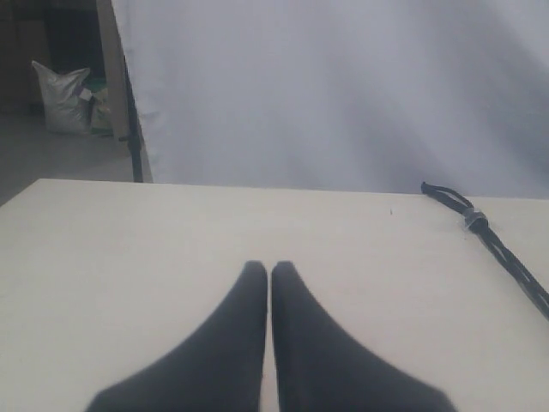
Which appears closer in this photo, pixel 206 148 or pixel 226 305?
pixel 226 305

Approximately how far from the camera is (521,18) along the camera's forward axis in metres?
0.857

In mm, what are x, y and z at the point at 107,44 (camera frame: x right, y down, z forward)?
(-1004, -866, 2588)

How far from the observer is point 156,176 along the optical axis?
1.059 meters

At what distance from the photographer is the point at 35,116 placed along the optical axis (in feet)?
11.510

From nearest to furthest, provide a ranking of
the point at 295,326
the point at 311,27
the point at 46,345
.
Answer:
the point at 295,326, the point at 46,345, the point at 311,27

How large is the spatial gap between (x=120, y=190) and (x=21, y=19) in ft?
10.426

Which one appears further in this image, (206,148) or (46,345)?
(206,148)

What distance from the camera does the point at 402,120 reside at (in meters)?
0.946

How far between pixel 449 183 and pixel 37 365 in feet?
2.906

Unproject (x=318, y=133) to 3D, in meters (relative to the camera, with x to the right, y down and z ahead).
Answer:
(0.105, -0.122, 0.965)

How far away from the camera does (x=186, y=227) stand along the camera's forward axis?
61.1 centimetres

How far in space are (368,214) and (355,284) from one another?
20.3 centimetres

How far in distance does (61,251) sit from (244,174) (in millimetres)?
534

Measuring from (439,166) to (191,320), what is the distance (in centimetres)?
74.1

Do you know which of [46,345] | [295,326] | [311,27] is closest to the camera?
[295,326]

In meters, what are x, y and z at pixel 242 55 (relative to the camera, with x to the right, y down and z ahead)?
(-0.066, -0.283, 0.913)

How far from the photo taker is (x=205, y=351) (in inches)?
2.77

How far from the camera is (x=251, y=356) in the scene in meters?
0.069

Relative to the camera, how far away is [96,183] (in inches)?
29.57

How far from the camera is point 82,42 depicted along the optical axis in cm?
321.0

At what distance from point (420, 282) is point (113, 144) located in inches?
112.39

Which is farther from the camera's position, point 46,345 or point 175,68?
point 175,68
